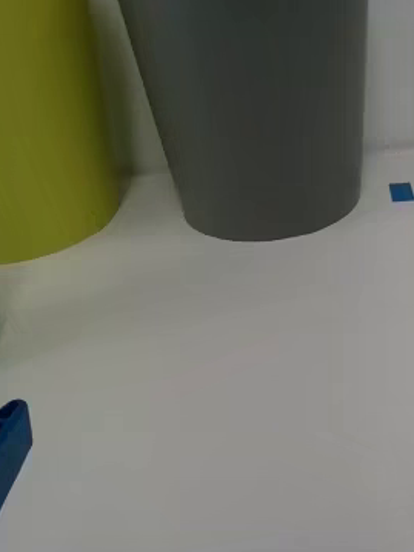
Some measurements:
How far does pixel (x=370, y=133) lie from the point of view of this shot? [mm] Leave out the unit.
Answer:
587
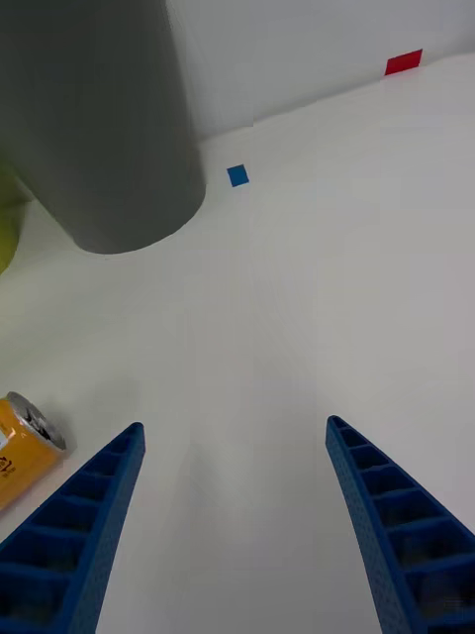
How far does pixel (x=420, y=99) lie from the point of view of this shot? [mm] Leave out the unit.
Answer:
433
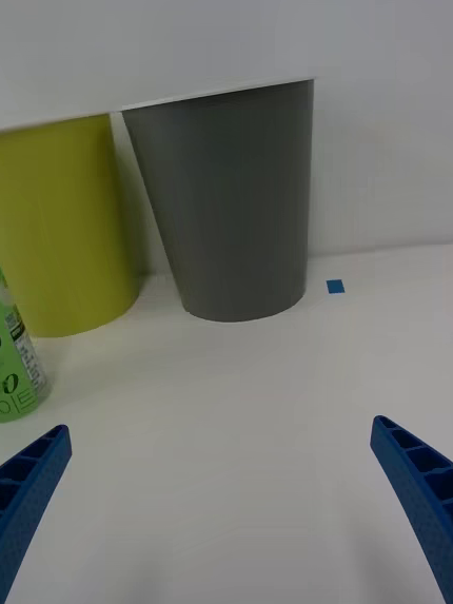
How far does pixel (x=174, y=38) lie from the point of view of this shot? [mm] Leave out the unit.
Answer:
482
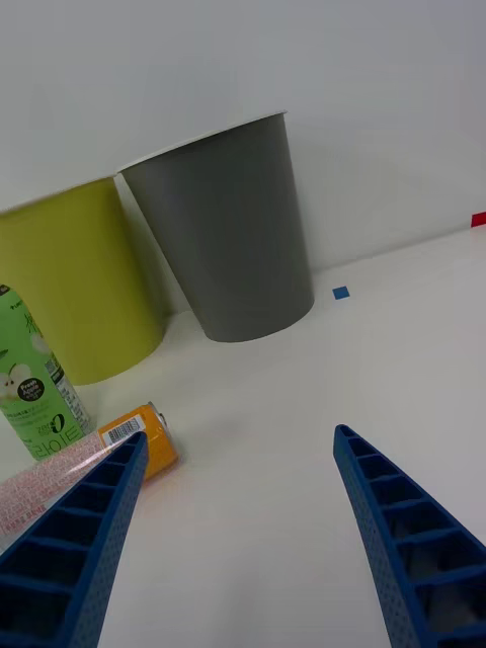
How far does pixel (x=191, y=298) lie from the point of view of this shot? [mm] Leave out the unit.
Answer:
492
